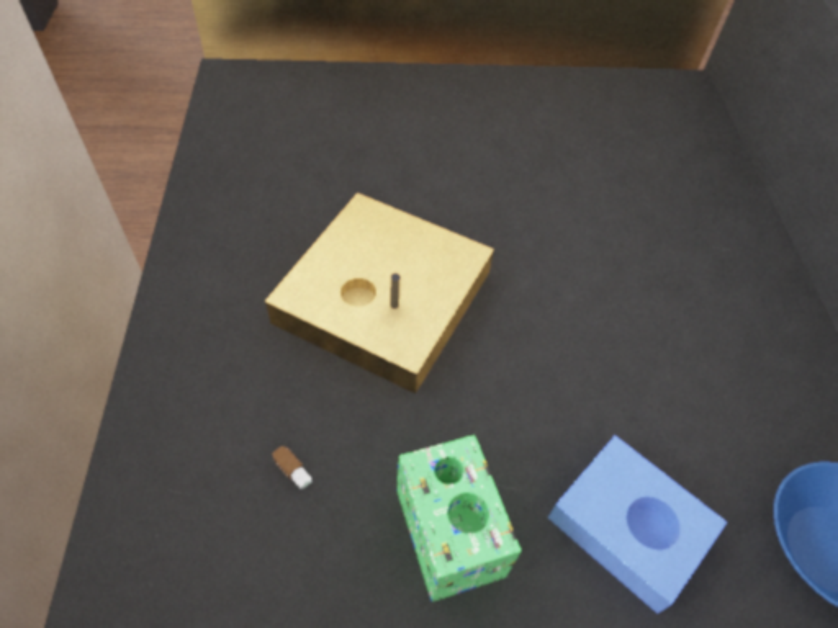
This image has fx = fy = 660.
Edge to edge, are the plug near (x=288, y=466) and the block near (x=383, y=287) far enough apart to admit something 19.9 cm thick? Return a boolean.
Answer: False
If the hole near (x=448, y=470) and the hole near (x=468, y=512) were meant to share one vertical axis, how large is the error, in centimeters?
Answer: 3.8
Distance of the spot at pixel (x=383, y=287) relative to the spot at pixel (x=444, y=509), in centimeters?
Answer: 25.9
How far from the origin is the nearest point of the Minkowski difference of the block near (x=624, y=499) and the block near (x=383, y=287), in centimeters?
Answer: 17.4
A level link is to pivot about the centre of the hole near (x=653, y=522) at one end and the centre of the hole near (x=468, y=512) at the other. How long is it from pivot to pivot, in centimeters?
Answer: 16.5
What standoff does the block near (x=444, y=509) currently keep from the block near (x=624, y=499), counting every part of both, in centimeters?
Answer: 5.7
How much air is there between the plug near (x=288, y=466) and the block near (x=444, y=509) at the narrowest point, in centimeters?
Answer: 7.9
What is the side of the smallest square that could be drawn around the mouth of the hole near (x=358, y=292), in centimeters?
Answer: 3.8
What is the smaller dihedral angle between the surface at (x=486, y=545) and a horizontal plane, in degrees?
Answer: 0
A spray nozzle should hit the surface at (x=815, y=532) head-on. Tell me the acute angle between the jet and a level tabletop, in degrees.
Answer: 90
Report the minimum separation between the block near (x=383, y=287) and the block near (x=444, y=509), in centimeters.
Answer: 9.2
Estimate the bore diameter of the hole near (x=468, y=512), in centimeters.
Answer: 3.4
